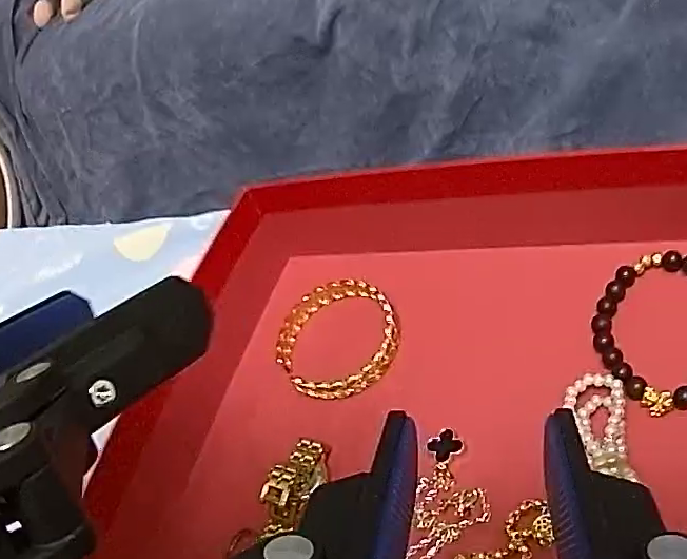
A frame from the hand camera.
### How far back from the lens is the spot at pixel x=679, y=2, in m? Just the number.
0.529

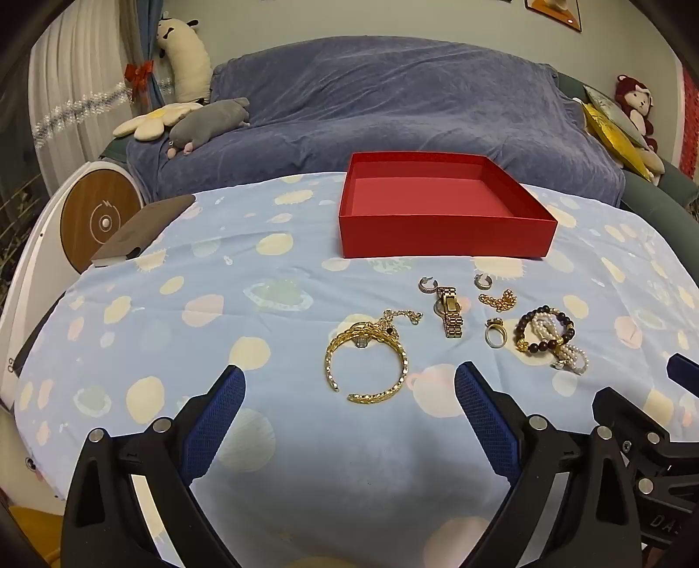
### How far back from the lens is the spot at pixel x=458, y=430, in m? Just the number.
0.145

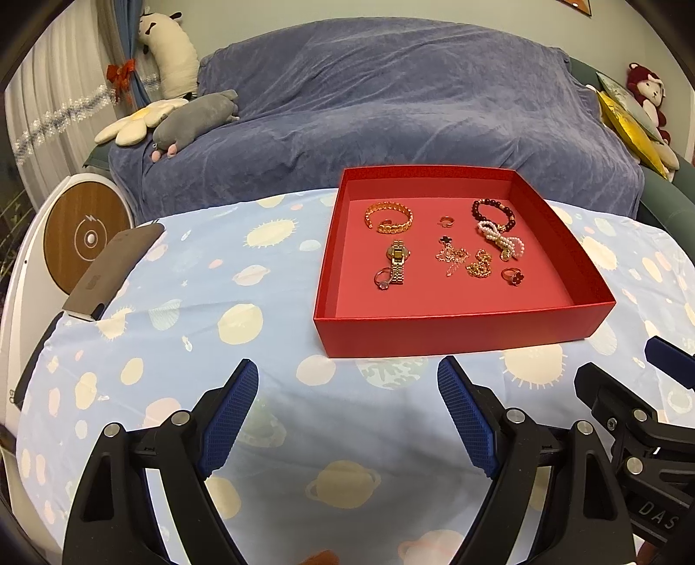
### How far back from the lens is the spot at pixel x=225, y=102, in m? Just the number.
0.896

